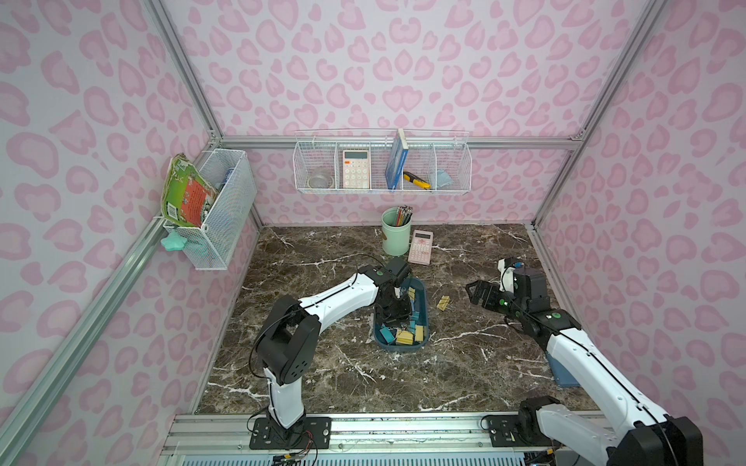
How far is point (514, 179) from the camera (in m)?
1.112
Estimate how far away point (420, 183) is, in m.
0.969
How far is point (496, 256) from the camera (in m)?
1.125
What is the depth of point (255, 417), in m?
0.757
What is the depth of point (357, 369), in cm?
85.6
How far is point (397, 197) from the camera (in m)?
1.181
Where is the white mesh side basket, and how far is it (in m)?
(211, 245), 0.740 m
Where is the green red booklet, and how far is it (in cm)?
(186, 196), 74.5 cm
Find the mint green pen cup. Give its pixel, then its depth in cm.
(396, 242), 111.0 cm
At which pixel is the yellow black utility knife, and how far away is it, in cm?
(410, 176), 99.7 cm
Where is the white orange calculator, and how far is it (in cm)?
(355, 162), 95.5 cm
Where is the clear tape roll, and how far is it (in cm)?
(315, 181), 99.0 cm
